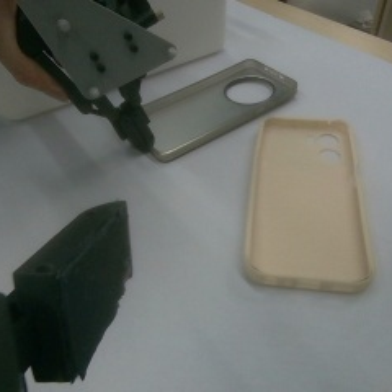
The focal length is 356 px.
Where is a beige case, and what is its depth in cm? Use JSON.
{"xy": [306, 203], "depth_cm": 26.5}
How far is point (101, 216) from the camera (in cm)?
8.4
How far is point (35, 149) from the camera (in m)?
0.32
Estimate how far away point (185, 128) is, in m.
0.33
